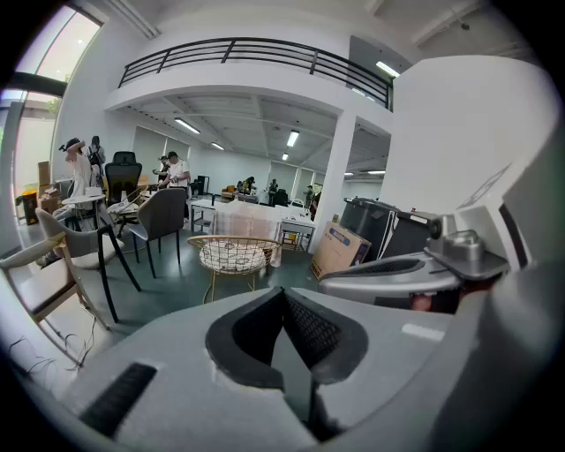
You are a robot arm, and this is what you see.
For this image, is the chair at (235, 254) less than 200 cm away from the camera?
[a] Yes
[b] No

a

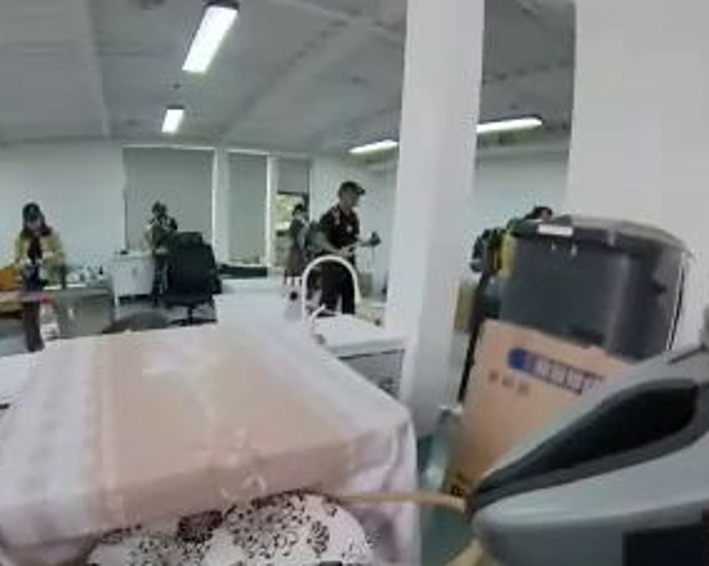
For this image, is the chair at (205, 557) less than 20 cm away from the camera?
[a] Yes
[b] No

b

